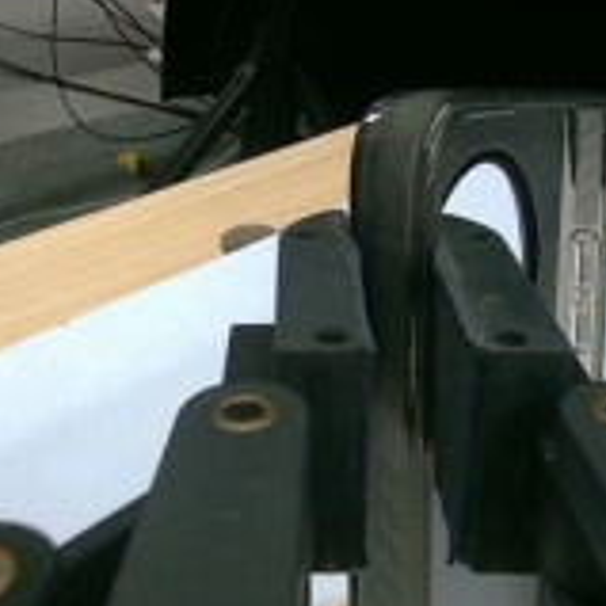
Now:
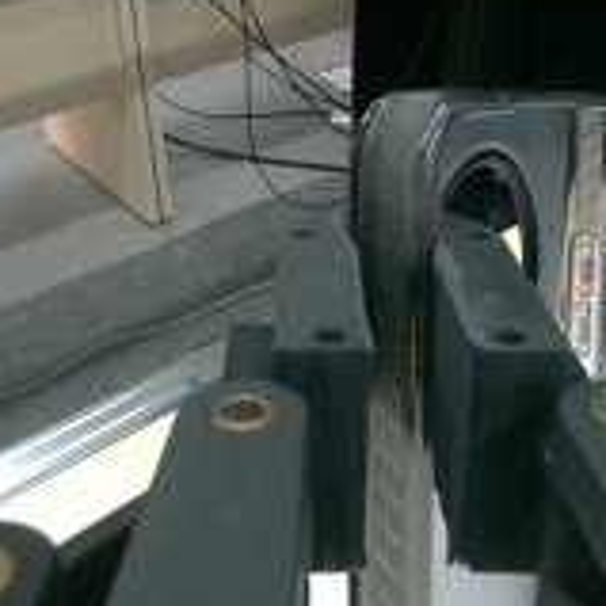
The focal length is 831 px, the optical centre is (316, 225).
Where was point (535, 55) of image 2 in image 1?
[346, 13]
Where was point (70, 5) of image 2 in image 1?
out of view
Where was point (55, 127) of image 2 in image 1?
out of view
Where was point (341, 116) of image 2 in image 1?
[155, 52]
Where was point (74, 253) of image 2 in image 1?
out of view
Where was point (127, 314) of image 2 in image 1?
out of view
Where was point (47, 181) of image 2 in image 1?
out of view
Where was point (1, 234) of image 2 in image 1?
out of view
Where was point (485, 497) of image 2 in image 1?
on the gripper
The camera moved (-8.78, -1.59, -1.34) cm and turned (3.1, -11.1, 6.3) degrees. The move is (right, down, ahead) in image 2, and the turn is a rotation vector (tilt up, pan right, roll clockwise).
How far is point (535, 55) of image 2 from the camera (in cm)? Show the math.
In image 1: (346, 13)
Lens distortion: small
With the camera's turn undone = (346, 13) rotated by (-3.1, 11.1, -6.3) degrees = (487, 45)
Disparity in x = 487 - 535 = -48 px
Pixels from centre = 487 - 316 = 171 px
Depth = (focal length * move right - pixels from centre * move ahead) / disparity = (831 * (-8.78) - 171 * (-1.34)) / (-48) = (-7296.18 - (-229.14)) / (-48) = -7067.04 / (-48) = 147.2 cm
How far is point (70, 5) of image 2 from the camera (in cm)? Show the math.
In image 1: out of view, so can't triangulate
Depth by eye: about 154.2 cm
